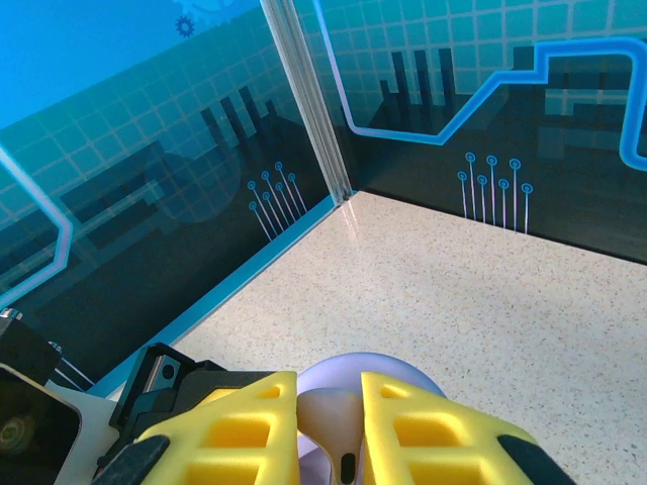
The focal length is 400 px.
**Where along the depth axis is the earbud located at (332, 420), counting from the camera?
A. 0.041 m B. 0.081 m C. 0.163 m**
B.

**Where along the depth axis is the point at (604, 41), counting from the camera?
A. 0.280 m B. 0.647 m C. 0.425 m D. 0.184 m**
C.

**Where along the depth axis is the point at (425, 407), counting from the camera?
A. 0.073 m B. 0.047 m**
A.

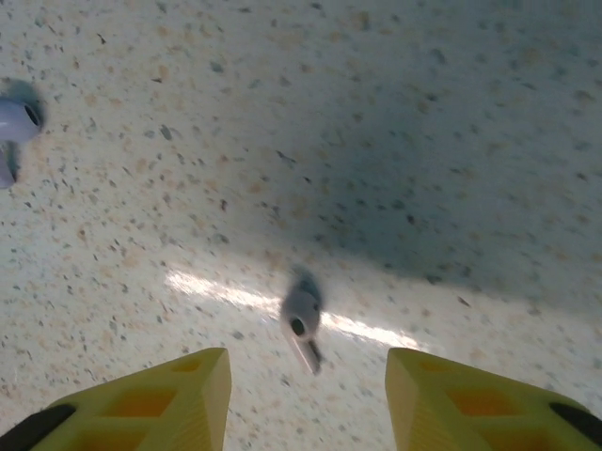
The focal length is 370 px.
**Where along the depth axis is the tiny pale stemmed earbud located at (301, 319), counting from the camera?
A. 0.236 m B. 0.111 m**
B.

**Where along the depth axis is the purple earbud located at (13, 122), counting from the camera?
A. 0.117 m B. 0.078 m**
A.

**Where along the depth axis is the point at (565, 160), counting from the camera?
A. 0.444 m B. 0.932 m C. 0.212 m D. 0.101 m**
D.

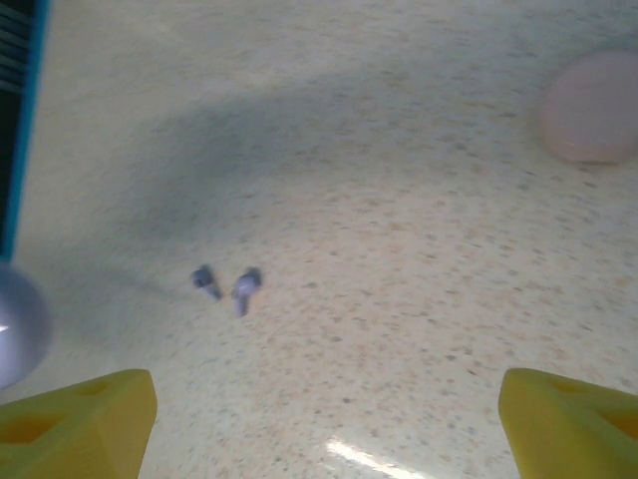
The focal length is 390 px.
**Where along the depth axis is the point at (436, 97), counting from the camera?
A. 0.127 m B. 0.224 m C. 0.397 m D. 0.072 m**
B.

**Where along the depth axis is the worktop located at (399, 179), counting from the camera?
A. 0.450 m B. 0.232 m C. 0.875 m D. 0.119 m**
B.

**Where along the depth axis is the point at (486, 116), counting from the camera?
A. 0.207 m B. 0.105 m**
A.

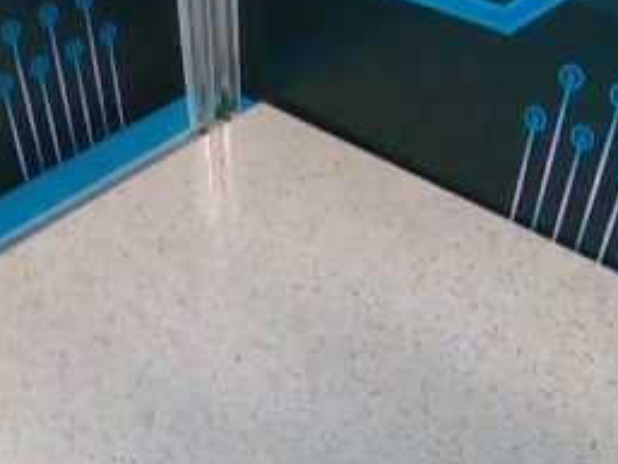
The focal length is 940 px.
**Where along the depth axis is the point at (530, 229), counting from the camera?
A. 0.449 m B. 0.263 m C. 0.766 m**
C.

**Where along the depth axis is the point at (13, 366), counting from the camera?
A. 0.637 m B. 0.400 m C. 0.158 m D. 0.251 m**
A.

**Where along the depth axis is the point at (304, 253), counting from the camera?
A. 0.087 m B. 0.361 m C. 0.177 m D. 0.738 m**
D.

